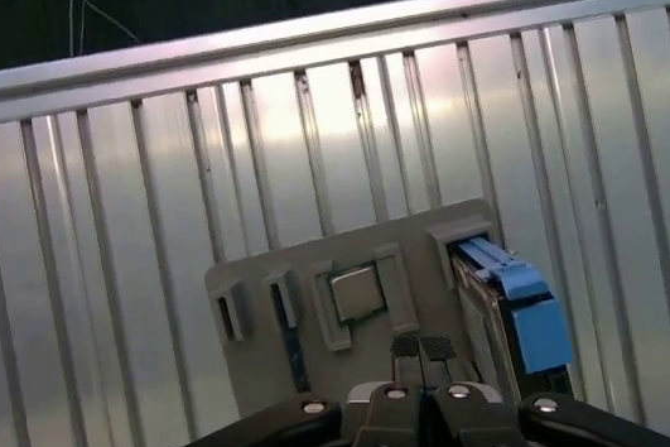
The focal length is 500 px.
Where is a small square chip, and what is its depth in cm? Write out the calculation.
Position in the image: (355, 292)
Endpoints: (350, 270), (363, 315)
Span in pixels = √((363 - 350)² + (315 - 270)²) = 47 px
Physical span ≈ 3.2 cm
Distance from the camera = focal length · physical span / span in pixels = 500 · 3.2 / 47 = 34.0 cm
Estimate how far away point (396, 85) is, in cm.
36.3
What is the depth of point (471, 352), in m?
0.344
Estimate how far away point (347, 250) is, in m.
0.350
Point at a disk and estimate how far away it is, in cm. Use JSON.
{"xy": [499, 292], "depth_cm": 21.0}
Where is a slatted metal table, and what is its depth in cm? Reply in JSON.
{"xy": [592, 134], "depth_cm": 36.8}
